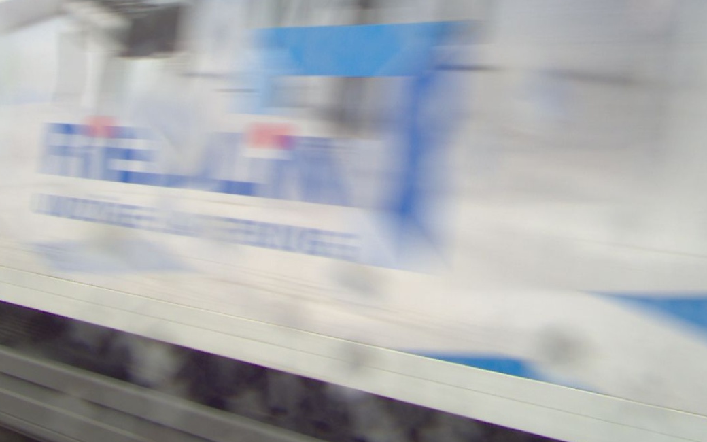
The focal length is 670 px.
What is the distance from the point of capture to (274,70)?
2.42 m

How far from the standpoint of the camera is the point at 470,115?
2.17 meters

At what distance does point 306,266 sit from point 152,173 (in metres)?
0.78

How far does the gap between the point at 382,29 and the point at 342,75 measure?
0.20m

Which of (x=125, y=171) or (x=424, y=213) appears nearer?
(x=424, y=213)

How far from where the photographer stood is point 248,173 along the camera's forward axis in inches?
96.1

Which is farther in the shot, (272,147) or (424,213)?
(272,147)

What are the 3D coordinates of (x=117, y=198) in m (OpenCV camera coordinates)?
(-0.95, -0.09, 2.62)

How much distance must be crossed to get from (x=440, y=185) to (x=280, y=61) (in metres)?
0.73

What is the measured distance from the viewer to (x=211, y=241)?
2444 millimetres

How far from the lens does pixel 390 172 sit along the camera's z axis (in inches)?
88.2

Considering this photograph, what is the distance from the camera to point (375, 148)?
2273 millimetres

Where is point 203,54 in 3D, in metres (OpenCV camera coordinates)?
(-0.57, -0.61, 2.52)

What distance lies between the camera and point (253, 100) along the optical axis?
96.4 inches

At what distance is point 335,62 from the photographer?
2319 mm

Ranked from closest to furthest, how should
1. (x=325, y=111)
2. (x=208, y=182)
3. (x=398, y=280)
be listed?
(x=398, y=280) < (x=325, y=111) < (x=208, y=182)

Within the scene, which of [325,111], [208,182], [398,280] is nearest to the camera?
[398,280]

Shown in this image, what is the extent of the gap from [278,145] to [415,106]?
507 mm

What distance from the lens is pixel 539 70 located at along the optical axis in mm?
2084

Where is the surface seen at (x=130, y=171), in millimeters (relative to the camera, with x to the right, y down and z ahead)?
(-899, -194, 2625)

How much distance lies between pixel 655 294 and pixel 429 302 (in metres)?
0.62

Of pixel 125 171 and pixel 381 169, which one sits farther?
pixel 125 171

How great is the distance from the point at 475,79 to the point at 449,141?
0.66 ft
